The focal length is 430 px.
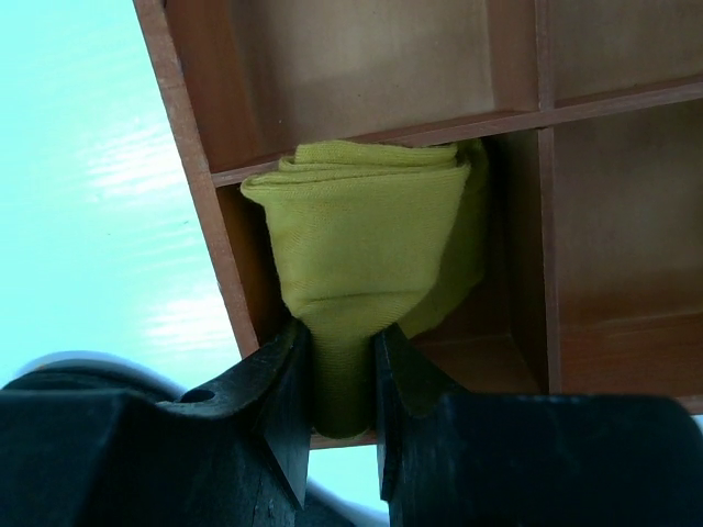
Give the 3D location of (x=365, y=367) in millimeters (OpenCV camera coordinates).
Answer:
(1, 22, 90)

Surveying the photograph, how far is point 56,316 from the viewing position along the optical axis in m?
0.183

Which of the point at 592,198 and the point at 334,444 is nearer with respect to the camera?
the point at 334,444

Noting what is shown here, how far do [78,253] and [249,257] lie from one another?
9.8cm

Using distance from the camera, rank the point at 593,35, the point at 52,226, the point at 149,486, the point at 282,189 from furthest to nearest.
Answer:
1. the point at 52,226
2. the point at 593,35
3. the point at 282,189
4. the point at 149,486

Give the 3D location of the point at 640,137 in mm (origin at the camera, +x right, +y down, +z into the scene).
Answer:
(89, -39, 136)

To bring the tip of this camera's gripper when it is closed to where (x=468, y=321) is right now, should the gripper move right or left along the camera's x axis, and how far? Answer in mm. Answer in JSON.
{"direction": "right", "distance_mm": 44}

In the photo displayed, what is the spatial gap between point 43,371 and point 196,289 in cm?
8.5

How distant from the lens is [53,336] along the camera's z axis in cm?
18.6

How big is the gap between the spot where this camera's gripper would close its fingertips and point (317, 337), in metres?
0.039

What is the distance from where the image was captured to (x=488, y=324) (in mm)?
154

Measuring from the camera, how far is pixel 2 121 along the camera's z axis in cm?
15.5

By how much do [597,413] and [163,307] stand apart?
17.4cm

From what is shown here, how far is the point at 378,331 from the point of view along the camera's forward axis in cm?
11.5

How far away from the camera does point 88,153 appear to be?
6.14 inches

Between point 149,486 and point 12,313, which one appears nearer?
point 149,486

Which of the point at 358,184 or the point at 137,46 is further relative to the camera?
the point at 137,46

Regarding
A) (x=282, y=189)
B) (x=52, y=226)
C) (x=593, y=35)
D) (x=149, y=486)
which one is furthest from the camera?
(x=52, y=226)

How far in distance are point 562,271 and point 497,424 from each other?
134 millimetres

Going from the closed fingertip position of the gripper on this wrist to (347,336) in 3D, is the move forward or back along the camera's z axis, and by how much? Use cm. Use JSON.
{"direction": "back", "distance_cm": 3.7}

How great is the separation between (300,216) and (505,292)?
0.268ft

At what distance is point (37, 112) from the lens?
153mm

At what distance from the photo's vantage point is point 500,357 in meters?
0.144

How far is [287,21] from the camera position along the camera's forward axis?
130 mm

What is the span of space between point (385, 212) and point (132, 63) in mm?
106

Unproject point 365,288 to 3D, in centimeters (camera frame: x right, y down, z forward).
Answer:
(0.1, 0.7, 11.2)

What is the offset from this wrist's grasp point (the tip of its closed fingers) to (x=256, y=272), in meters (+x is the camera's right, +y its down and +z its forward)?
(-0.024, -0.015, -0.028)
